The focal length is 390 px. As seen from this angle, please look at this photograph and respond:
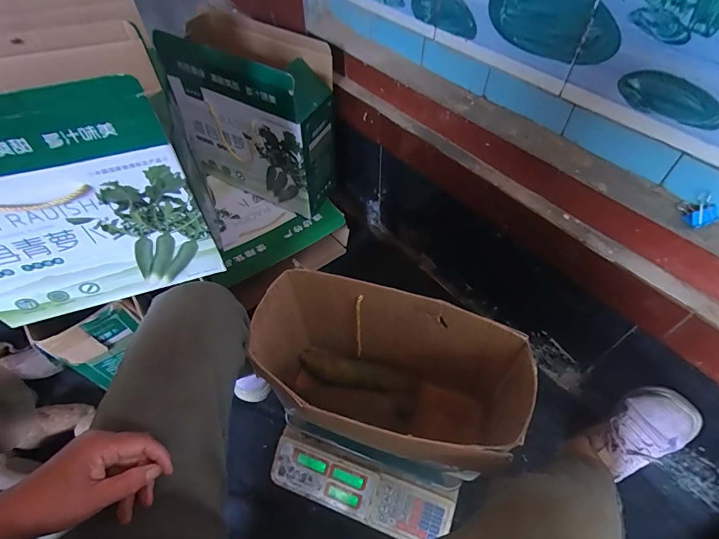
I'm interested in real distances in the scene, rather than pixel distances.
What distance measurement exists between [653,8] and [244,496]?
2.964ft

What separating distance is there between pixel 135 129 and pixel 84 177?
8.8 cm

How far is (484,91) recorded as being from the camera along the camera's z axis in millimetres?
643

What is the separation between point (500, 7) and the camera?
0.551 metres

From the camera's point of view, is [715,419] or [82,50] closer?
[82,50]

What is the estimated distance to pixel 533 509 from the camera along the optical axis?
0.348 metres

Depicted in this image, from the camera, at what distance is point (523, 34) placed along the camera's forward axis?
0.551 m

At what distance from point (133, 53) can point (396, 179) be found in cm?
57.7

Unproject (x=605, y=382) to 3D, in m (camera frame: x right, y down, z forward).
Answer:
(0.469, 0.217, 0.749)

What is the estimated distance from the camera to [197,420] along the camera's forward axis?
1.336ft

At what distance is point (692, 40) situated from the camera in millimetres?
417

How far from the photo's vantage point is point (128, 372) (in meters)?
0.380

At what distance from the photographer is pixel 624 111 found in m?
0.500

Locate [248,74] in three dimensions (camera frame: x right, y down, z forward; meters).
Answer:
(-0.197, -0.345, 0.686)

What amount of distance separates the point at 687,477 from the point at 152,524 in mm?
824

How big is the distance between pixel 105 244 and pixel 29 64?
8.77 inches

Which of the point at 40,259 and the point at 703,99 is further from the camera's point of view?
the point at 40,259

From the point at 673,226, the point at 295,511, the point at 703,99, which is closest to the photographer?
the point at 703,99

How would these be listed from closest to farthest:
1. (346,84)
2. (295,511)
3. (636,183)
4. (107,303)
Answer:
(636,183) → (107,303) → (295,511) → (346,84)

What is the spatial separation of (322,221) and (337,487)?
1.887 feet

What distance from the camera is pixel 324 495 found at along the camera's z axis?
0.680 m

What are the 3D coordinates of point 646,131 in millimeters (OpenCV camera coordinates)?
(361, -173, 497)

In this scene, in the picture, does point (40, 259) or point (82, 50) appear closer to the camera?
point (82, 50)
